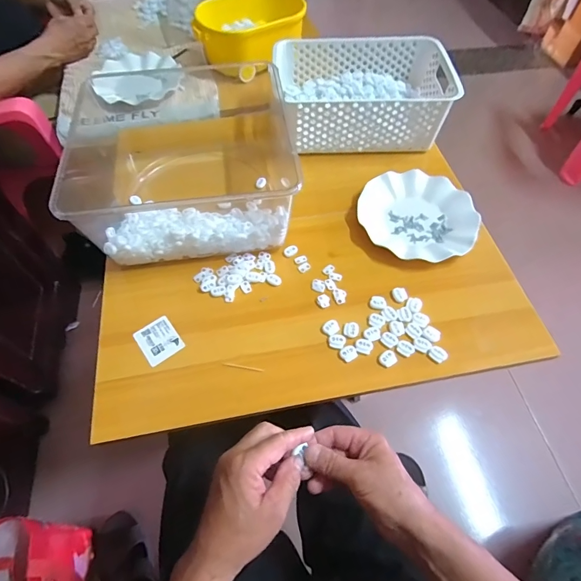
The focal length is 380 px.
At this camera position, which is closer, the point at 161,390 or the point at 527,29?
the point at 161,390

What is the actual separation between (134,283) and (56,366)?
56.3cm

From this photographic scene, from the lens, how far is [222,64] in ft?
2.623

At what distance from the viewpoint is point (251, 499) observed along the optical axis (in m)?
0.325

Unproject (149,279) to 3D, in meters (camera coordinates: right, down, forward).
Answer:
(-0.207, -0.016, 0.557)

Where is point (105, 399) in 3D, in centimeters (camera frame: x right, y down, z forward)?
(-22.5, 13.3, 45.9)

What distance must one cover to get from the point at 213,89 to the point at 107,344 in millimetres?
581

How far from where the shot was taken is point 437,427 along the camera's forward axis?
40.84 inches

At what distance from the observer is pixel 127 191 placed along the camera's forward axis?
652 millimetres

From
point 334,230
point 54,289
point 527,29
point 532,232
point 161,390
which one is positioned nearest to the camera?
point 161,390

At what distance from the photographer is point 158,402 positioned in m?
0.466

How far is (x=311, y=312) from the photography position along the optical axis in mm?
527

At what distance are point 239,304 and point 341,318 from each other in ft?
0.474

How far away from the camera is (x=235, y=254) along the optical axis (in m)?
0.578

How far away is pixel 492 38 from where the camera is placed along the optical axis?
194.7 cm

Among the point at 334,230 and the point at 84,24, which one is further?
the point at 84,24

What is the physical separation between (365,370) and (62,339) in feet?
2.765

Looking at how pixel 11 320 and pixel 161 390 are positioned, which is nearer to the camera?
pixel 161 390

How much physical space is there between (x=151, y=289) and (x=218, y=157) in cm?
29.2

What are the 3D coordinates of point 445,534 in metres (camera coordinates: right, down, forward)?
(0.134, 0.211, 0.327)

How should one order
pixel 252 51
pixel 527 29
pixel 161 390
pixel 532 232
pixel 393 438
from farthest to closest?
pixel 527 29, pixel 532 232, pixel 393 438, pixel 252 51, pixel 161 390

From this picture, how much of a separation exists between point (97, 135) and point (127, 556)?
0.821 meters

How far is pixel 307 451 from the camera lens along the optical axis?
38.6 cm
